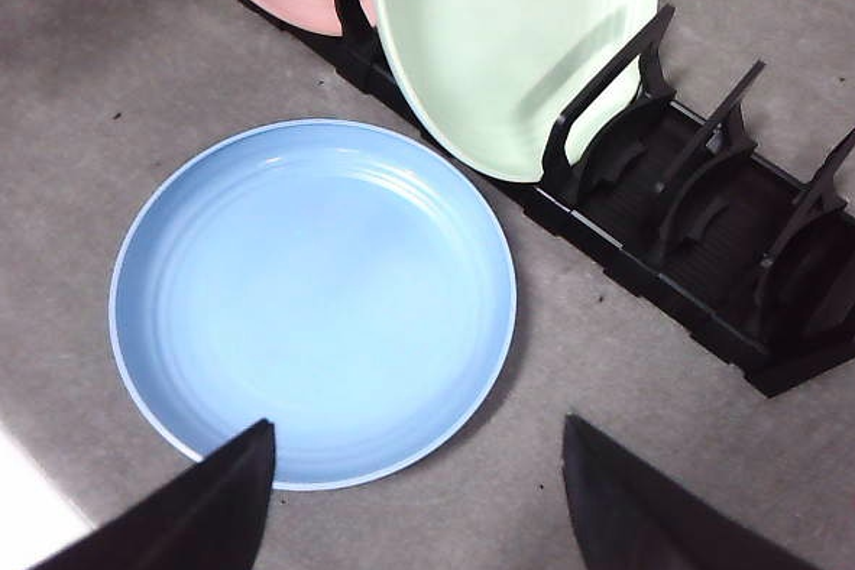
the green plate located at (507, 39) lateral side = Right.
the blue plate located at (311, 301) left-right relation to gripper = Left.
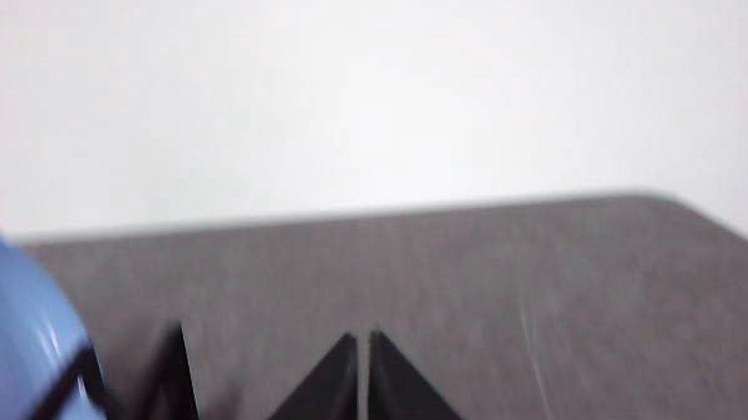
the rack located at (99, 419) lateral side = Left.
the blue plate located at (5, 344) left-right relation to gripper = Left.
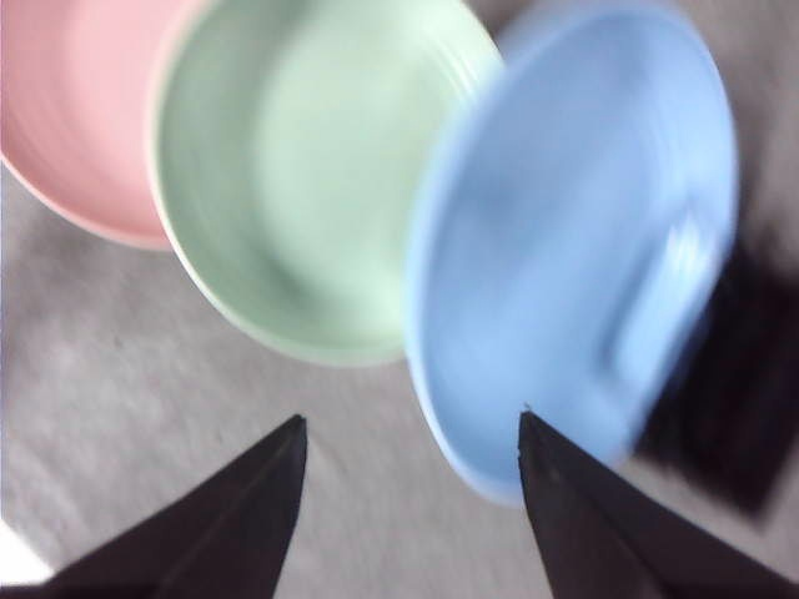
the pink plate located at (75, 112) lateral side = Left.
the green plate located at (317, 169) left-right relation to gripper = Left.
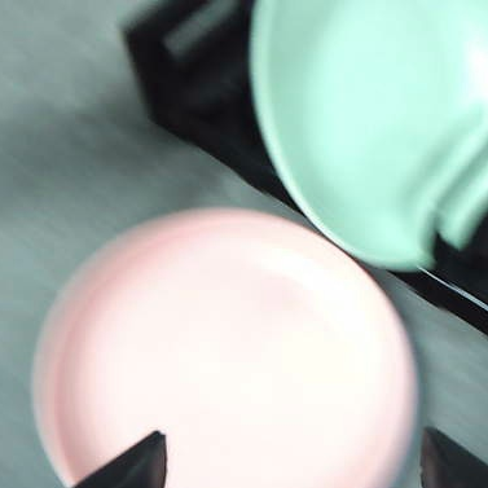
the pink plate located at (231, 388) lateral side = Left.
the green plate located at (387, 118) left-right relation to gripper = Right.
